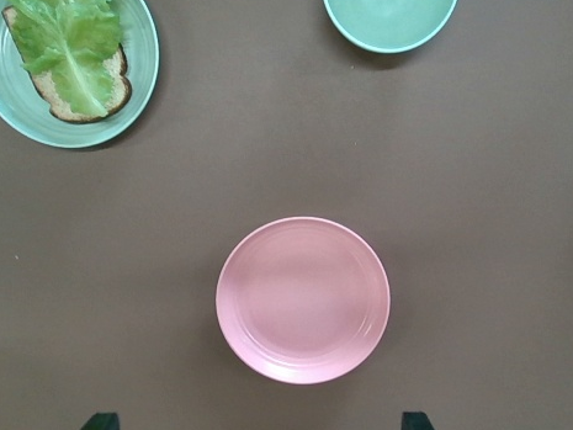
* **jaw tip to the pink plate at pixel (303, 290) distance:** 15.7 in
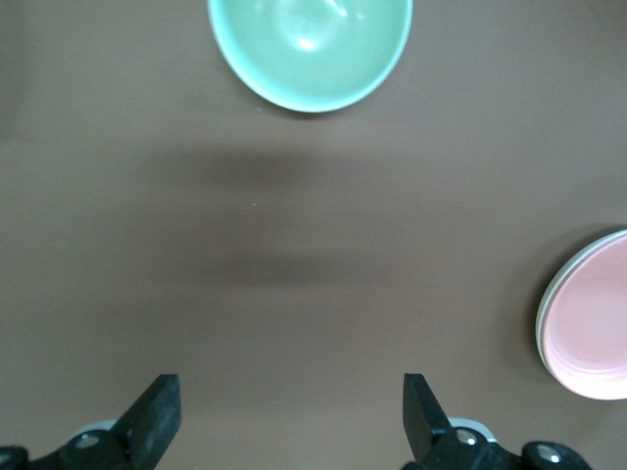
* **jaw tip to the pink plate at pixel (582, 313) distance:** 15.3 in
